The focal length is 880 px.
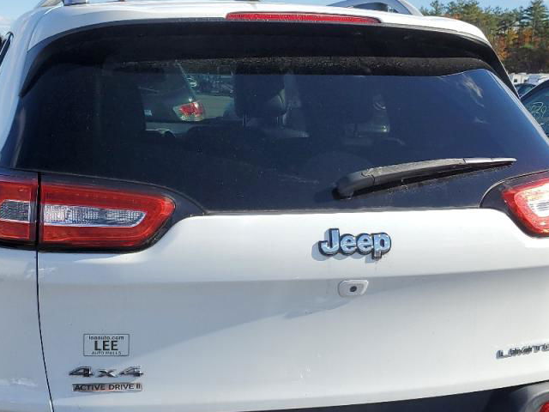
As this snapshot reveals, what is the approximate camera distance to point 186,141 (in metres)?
2.32

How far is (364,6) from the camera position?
385 centimetres

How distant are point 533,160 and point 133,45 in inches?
47.2

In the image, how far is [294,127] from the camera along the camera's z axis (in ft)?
7.82

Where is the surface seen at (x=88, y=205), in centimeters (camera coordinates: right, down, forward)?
(-45, 0, 213)

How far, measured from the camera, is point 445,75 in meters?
2.72

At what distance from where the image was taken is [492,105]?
8.87 ft

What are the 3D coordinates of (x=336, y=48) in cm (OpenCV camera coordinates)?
(18, -45, 258)

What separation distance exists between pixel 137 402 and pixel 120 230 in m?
0.43

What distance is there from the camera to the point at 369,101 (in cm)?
253

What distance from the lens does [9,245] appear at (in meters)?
2.15

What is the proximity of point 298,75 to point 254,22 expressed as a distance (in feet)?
0.63

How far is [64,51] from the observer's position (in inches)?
93.6

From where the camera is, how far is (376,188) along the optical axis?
2.35 meters

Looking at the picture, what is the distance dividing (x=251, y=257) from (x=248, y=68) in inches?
23.5

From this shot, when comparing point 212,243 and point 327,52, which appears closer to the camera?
point 212,243

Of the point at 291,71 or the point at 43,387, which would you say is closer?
the point at 43,387

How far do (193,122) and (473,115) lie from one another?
2.77ft

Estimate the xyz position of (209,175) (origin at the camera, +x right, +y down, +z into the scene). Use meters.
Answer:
(-0.17, -0.08, 2.26)

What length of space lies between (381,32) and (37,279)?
48.6 inches
